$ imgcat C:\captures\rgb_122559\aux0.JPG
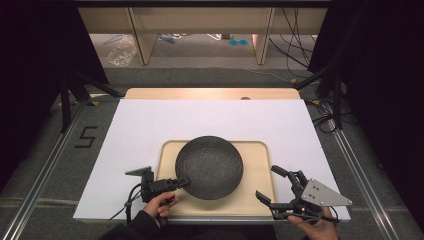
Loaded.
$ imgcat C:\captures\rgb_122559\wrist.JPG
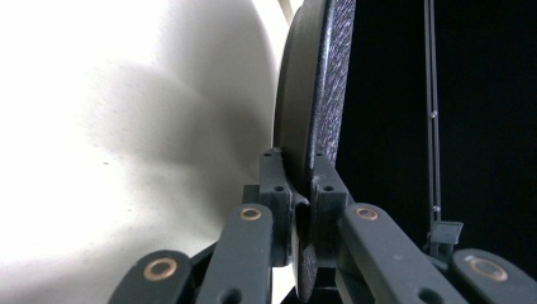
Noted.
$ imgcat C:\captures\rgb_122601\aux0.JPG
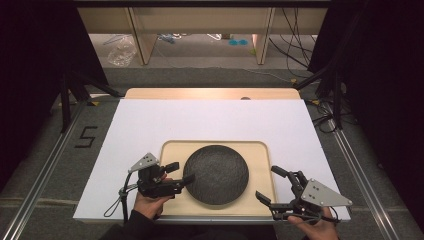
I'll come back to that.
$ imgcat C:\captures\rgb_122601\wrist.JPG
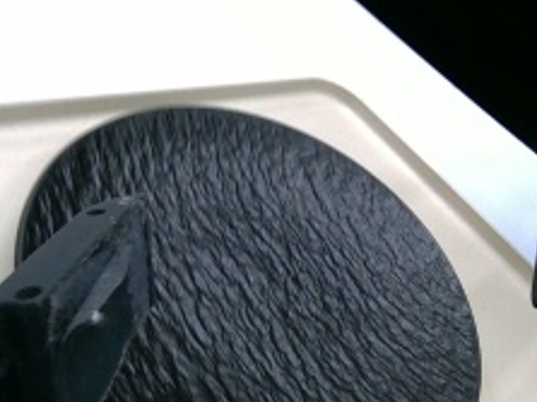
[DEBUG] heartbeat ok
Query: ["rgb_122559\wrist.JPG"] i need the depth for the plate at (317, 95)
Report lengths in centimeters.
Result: 8.7
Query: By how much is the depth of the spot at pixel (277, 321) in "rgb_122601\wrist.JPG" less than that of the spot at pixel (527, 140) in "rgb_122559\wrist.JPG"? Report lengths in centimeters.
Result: 5.9
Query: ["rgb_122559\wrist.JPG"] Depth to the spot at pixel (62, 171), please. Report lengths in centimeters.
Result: 7.3
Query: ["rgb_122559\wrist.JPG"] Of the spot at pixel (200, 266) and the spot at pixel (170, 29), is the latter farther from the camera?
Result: yes
